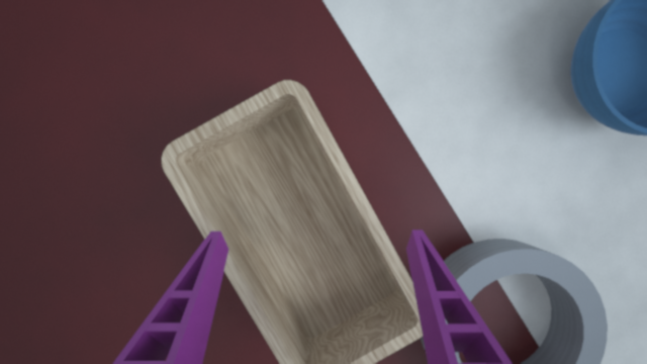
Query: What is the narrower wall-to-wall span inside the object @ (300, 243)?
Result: 6.5 cm.
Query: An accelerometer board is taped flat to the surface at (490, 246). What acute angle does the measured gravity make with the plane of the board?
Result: 0 degrees.
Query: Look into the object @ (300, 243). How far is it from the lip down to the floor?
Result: 3.9 cm.
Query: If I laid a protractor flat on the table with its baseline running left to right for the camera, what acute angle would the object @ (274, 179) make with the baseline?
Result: 61 degrees.
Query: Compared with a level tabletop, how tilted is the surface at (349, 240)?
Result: 0 degrees.
